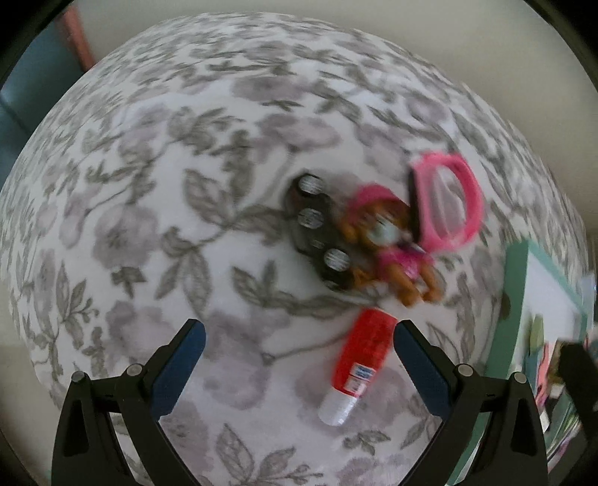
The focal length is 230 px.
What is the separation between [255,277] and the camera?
141mm

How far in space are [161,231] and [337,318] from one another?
0.443 ft

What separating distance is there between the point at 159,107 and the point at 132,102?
63 mm

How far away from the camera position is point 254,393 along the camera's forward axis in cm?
12.3

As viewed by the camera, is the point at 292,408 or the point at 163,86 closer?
the point at 292,408

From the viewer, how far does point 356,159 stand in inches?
6.56

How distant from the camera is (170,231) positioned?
5.67 inches

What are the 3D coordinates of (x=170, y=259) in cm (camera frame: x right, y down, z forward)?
(-8.7, 0.2, 14.0)

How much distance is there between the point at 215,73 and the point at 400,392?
35.6 centimetres

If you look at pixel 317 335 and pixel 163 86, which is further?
pixel 163 86

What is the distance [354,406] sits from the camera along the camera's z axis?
124mm

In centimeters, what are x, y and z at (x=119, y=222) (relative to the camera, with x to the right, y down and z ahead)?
(-14.4, -2.8, 14.3)

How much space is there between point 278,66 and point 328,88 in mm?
77

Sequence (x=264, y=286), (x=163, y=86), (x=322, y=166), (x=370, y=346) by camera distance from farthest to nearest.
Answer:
(x=163, y=86) → (x=322, y=166) → (x=264, y=286) → (x=370, y=346)

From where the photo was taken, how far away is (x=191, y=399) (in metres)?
0.12

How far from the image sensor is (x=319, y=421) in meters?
0.12

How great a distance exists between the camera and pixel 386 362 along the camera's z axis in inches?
5.22

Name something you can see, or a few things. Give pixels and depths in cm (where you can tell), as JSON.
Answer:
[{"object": "black toy car", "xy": [318, 232], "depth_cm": 11.9}, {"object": "pink watch band", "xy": [446, 203]}]
